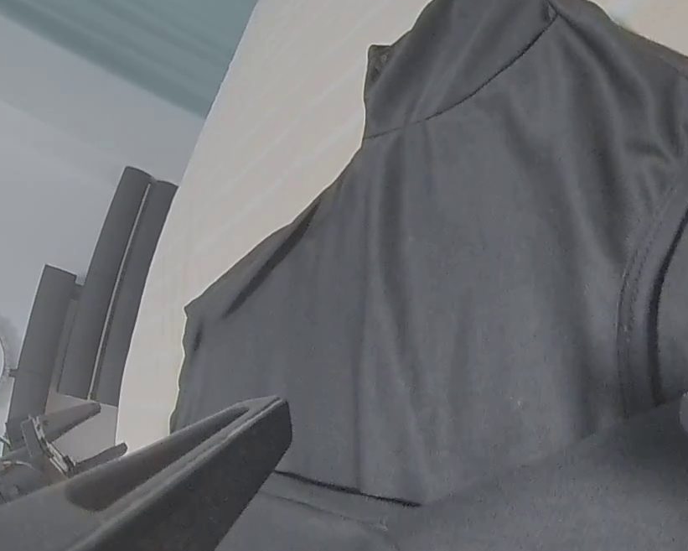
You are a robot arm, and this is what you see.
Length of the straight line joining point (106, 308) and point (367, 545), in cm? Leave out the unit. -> 229.0
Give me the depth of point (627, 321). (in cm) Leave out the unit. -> 13.0
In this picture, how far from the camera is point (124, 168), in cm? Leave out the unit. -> 235.3
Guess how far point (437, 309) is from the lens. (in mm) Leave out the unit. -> 212
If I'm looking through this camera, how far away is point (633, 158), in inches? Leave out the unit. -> 5.5
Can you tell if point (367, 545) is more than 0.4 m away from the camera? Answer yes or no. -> no
